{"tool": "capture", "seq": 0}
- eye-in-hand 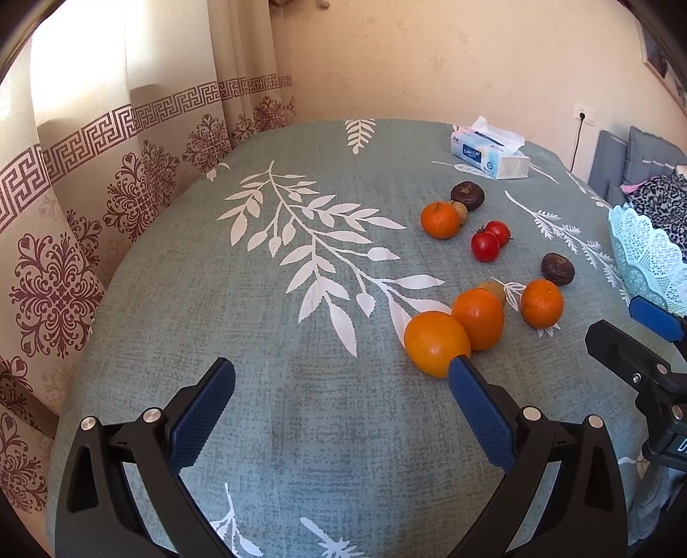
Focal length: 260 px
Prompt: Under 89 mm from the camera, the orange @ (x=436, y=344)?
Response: no

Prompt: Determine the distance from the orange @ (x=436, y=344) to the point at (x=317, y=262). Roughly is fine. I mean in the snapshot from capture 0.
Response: 130 mm

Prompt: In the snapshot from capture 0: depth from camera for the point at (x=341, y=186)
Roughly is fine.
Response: 326 mm

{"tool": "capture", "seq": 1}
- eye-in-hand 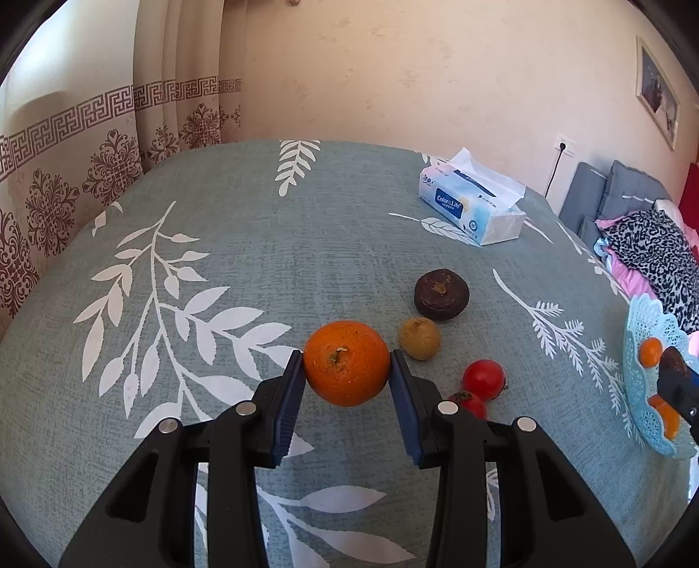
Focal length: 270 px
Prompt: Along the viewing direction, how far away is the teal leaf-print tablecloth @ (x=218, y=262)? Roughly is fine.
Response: 207 mm

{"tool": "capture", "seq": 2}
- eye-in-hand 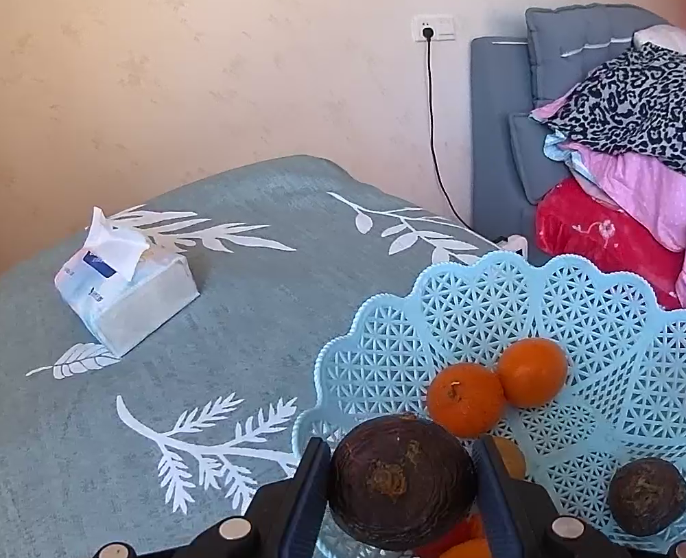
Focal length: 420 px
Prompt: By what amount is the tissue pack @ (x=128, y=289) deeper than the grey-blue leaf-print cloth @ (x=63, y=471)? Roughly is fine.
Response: 77 mm

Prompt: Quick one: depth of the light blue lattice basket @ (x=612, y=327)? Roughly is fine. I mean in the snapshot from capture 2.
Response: 207 mm

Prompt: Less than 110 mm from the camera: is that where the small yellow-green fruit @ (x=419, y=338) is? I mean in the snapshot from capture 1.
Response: no

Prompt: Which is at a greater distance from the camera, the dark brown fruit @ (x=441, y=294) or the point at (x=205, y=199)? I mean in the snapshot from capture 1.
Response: the point at (x=205, y=199)

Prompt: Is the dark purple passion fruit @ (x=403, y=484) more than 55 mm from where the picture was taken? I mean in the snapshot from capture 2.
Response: yes

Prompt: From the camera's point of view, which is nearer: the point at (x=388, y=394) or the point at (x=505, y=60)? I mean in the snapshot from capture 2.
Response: the point at (x=388, y=394)

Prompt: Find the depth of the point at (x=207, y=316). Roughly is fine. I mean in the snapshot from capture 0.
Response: 189 mm

